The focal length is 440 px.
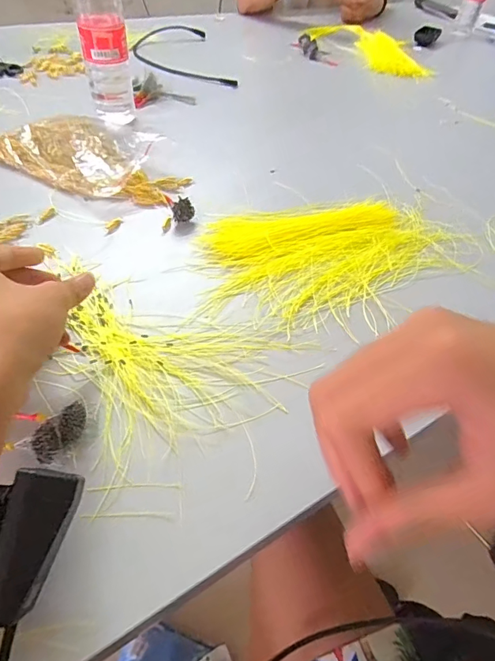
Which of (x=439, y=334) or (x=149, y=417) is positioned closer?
(x=439, y=334)

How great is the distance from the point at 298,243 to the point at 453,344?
0.338 meters

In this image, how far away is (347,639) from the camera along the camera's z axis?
1.344 feet

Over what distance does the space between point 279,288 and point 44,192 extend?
309mm

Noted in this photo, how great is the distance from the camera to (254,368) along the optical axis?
0.369 meters

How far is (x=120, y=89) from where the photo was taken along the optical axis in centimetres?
63.4

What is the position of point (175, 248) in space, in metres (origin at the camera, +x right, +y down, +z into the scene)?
(-0.078, -0.089, 0.477)

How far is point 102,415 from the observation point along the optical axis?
12.74 inches

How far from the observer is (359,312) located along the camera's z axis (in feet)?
1.404

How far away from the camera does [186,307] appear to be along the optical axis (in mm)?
414

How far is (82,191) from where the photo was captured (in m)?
0.521

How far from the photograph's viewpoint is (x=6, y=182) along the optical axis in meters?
0.526

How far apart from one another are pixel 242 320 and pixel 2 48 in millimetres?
792

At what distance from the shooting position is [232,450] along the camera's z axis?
31.6cm

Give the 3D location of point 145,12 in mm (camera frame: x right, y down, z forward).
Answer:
(-405, -1256, 1743)

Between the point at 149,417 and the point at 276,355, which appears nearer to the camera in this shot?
the point at 149,417

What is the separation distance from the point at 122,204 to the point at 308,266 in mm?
233

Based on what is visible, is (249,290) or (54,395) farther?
(249,290)

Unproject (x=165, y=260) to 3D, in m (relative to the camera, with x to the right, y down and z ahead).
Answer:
(-0.086, -0.073, 0.460)

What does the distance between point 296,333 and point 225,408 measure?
4.12 inches

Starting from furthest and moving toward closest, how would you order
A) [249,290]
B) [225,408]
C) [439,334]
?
[249,290], [225,408], [439,334]

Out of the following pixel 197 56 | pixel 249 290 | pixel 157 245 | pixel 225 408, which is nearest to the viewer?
pixel 225 408

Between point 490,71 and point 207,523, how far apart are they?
1.236 metres
